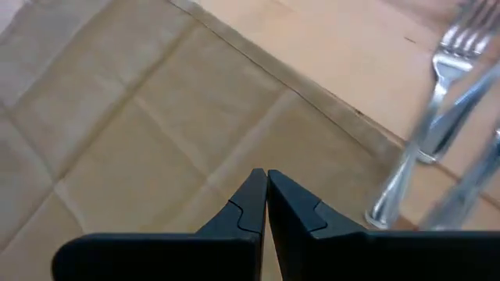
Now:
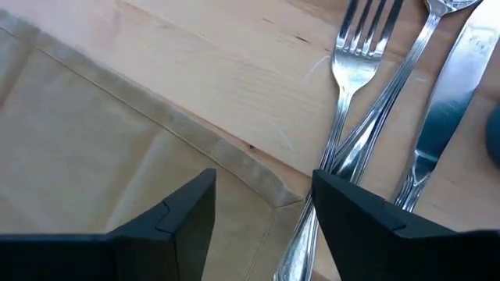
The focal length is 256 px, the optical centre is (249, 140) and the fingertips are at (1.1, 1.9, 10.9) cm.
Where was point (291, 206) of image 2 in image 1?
[389, 155]
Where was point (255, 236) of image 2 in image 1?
[355, 175]
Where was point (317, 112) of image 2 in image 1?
[415, 94]
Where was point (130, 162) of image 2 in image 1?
[258, 110]
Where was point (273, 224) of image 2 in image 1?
[371, 169]
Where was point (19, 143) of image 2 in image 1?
[174, 86]
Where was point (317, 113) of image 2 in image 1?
[415, 95]
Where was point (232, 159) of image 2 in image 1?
[343, 118]
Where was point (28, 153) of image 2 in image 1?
[179, 94]
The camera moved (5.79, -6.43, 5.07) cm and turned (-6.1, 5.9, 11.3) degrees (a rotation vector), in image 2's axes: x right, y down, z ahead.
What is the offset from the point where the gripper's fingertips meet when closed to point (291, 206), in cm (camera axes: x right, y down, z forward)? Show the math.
In image 1: (389, 155)
Lens distortion: small
Without the rotation = (389, 155) rotated by (6.1, -5.9, -11.3) degrees = (355, 104)
Shift in y = 104 - 206 = -102 px
Pixels from centre = 104 - 140 = -36 px
Depth = (focal length * move down - pixels from centre * move ahead) / shift = (256 * (-6.43) - (-36) * 5.07) / (-102) = (-1646.08 - (-182.52)) / (-102) = -1463.56 / (-102) = 14.3 cm
Right of the camera = (x - centre x) * depth / focal length = (291 - 249) * 14.3 / 256 = 2.3 cm
Down from the camera = (y - centre y) * depth / focal length = (206 - 140) * 14.3 / 256 = 3.7 cm
From the fingertips = (right, down, depth) - fingertips = (2.3, 3.7, 14.3) - (1.1, 1.9, 10.9) = (1.2, 1.8, 3.4) cm
Between the fingers? no
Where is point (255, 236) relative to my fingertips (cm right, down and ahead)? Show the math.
In image 1: (355, 175)
Lens distortion: small
Without the rotation = (355, 175) rotated by (6.1, -5.9, -11.3) degrees = (327, 129)
Shift in y = 129 - 236 = -107 px
Pixels from centre = 129 - 140 = -11 px
Depth = (focal length * move down - pixels from centre * move ahead) / shift = (256 * (-6.43) - (-11) * 5.07) / (-107) = (-1646.08 - (-55.77)) / (-107) = -1590.31 / (-107) = 14.9 cm
Right of the camera = (x - centre x) * depth / focal length = (255 - 249) * 14.9 / 256 = 0.3 cm
Down from the camera = (y - centre y) * depth / focal length = (236 - 140) * 14.9 / 256 = 5.6 cm
From the fingertips = (right, down, depth) - fingertips = (0.3, 5.6, 14.9) - (1.1, 1.9, 10.9) = (-0.8, 3.7, 4.0) cm
Between the fingers? no
